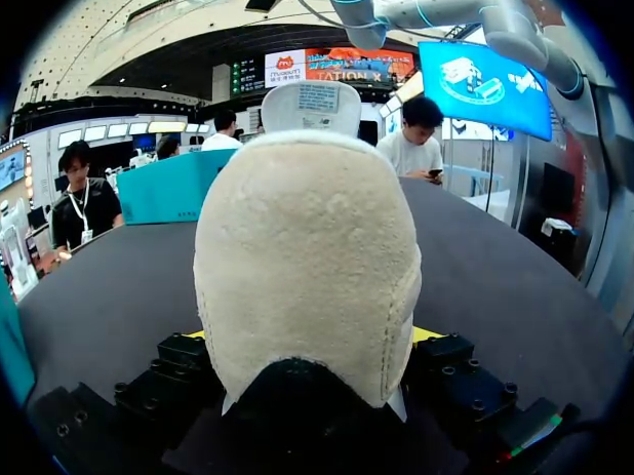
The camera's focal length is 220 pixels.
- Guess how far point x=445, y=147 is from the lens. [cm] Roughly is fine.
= 398
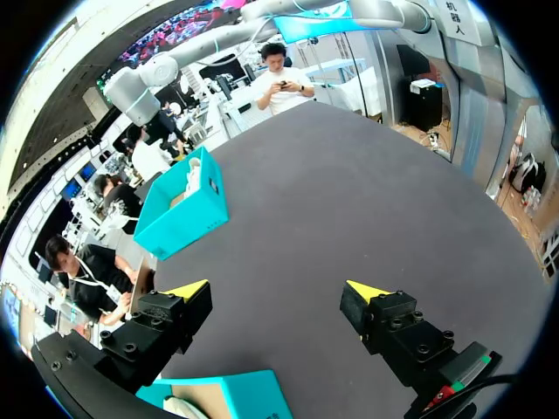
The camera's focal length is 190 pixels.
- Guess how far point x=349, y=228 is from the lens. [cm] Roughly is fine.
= 37
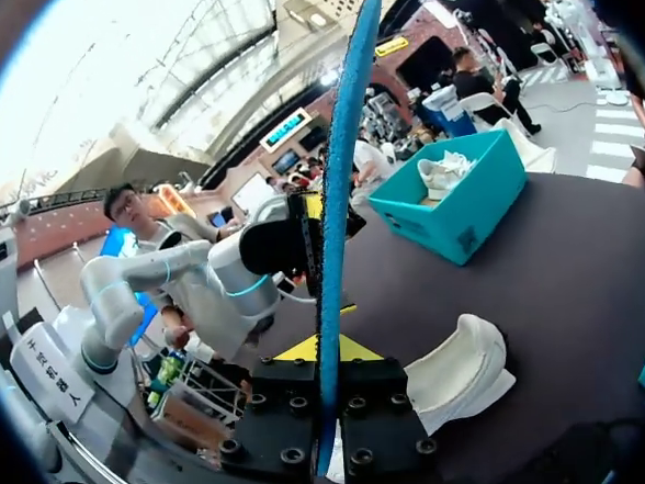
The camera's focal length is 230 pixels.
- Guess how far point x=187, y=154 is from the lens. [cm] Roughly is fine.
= 583
